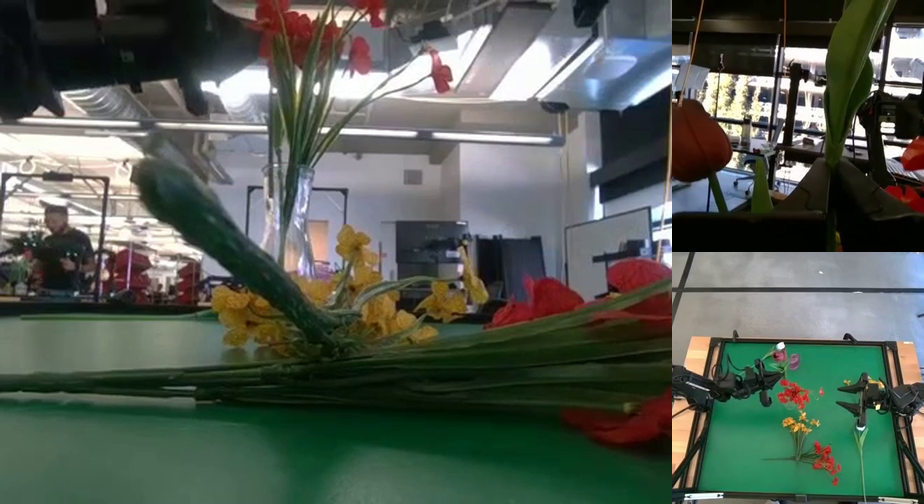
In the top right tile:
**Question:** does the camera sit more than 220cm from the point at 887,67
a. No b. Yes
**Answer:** b.

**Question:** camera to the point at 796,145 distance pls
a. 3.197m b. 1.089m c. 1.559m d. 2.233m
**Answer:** b.

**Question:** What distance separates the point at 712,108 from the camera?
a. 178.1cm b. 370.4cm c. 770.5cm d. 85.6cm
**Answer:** b.

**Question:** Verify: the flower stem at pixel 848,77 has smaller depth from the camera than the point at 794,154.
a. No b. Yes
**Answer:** b.

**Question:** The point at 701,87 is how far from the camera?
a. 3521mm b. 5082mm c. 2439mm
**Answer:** a.

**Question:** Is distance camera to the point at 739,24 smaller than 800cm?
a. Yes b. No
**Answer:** a.

